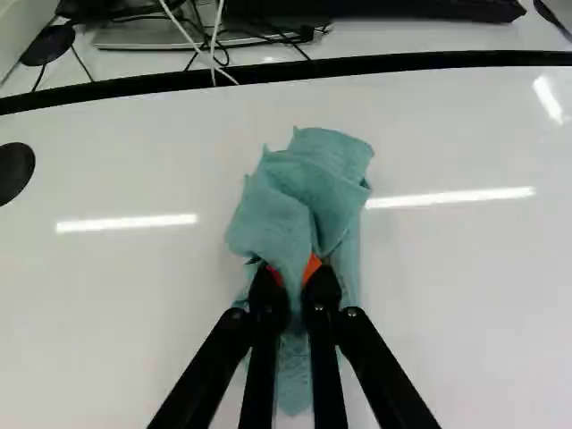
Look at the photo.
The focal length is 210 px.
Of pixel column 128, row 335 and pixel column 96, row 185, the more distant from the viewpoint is pixel column 96, row 185.
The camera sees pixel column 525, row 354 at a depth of 7.4 inches.
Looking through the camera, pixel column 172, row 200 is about 9.1 inches away.
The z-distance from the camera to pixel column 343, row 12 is 11.6 inches.
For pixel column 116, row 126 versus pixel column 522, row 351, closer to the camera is pixel column 522, row 351.
